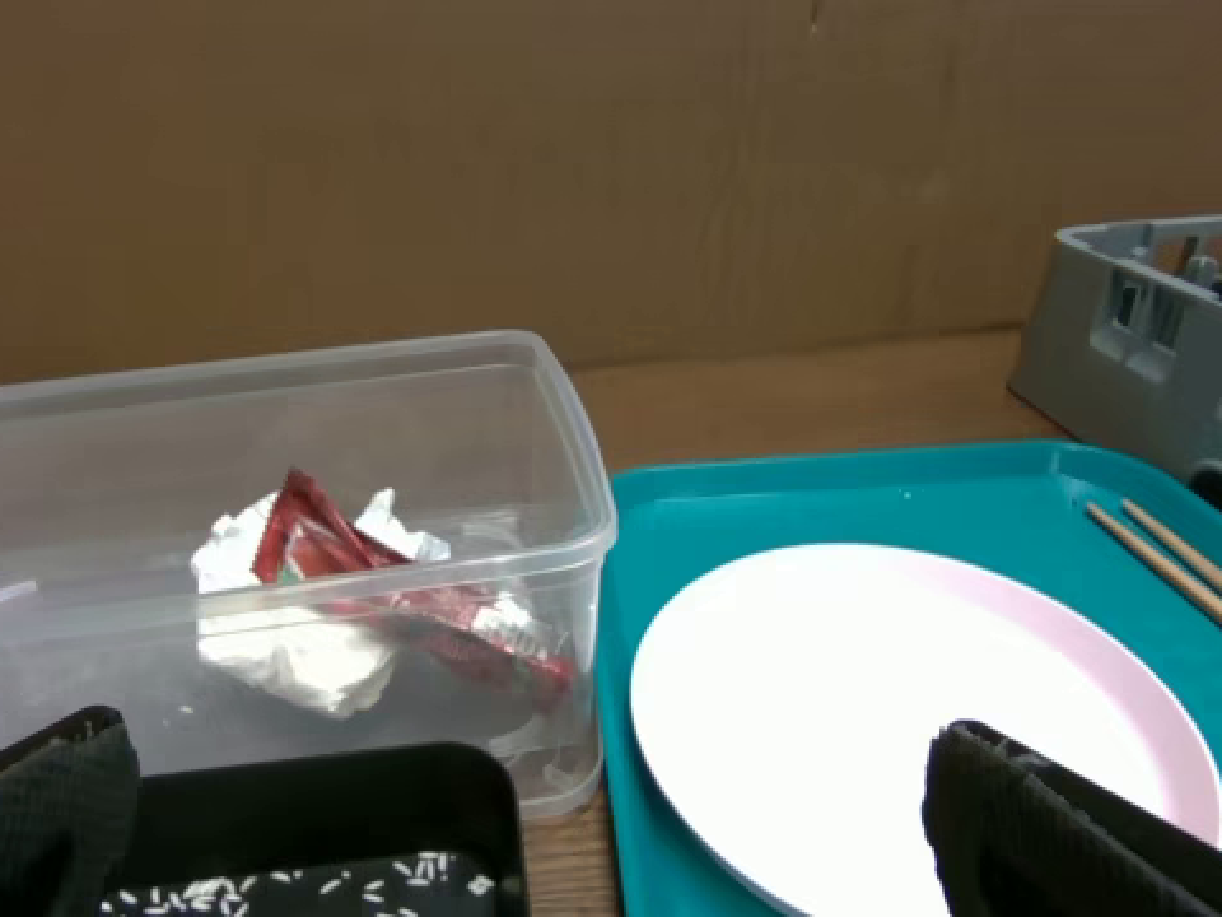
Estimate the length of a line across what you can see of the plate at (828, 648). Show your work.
Actual size: about 18.3 cm
Edge pixels: (638, 735), (1192, 722)
Size in the image = sqrt((1192 - 638)^2 + (735 - 722)^2) = 554 px
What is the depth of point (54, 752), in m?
0.080
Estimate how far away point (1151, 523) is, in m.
0.396
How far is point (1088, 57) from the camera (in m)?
0.544
